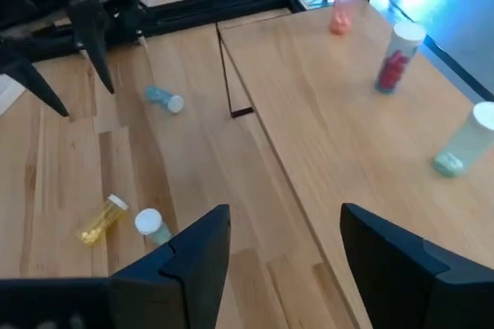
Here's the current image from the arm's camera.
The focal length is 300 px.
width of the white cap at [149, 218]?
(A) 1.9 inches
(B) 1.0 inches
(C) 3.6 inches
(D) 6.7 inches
B
